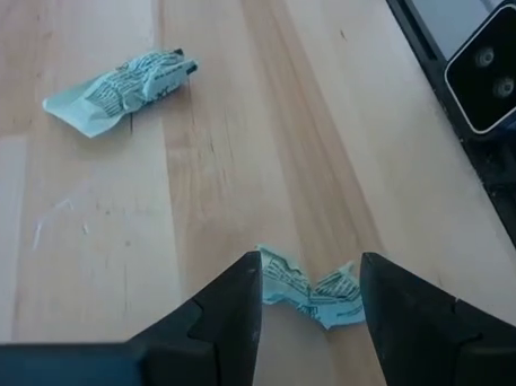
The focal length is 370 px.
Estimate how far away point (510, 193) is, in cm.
17.2
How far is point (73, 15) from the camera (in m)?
0.160
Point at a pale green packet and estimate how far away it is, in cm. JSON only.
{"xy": [92, 105], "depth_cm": 13.1}
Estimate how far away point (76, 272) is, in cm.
11.1
